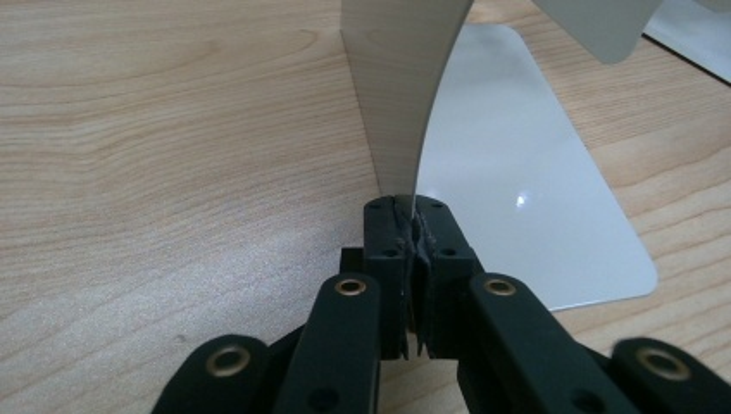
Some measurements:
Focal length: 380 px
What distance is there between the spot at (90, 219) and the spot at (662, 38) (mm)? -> Around 270 millimetres, point to point.
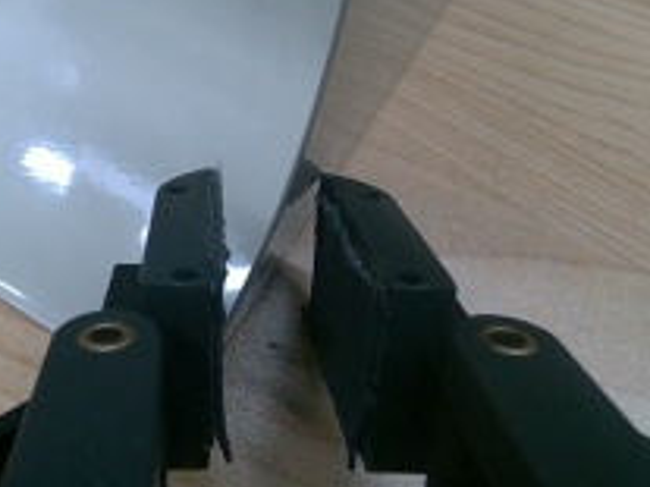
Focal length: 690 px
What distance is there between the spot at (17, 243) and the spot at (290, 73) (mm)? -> Around 62 millimetres, point to point.
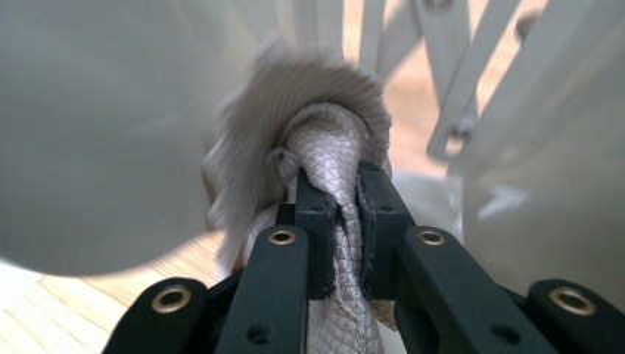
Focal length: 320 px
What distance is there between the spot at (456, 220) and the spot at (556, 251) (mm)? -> Around 44 millimetres, point to point.
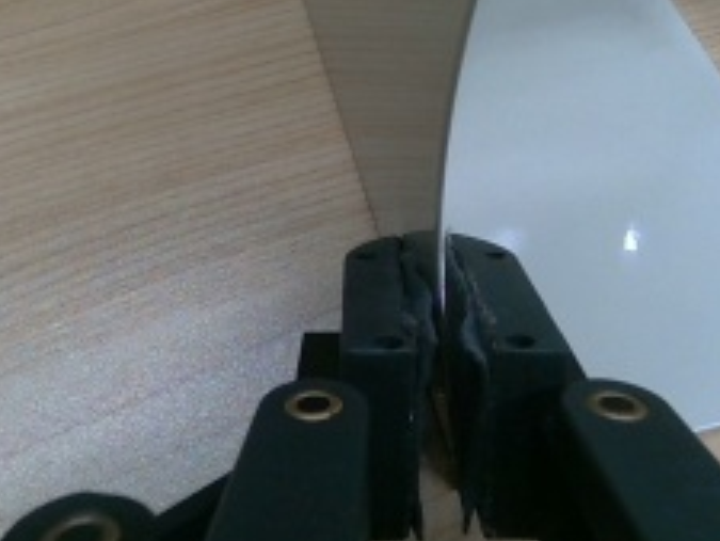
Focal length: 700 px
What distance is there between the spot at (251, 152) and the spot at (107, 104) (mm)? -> Around 31 millimetres, point to point.
